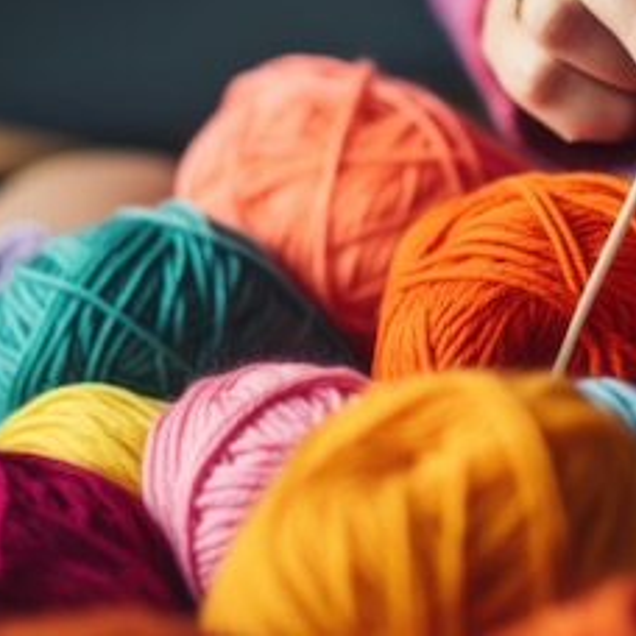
Euclidean distance the light pink yarn ball located at column 232, row 453 to the surface at column 556, row 294	0.091 m
Euclidean distance the orange yarn ball located at column 539, row 280 to the surface at column 1, row 338	0.141 m
Euclidean distance the surface at column 403, row 188 to the yarn ball located at column 135, row 313	0.091 m
the orange yarn ball located at column 539, row 280 z-depth	0.680 m
lens-to-light pink yarn ball located at column 232, row 453 distance	0.626 m
distance camera to the yarn ball located at column 135, row 313	0.714 m
depth to the surface at column 556, row 294	0.680 m
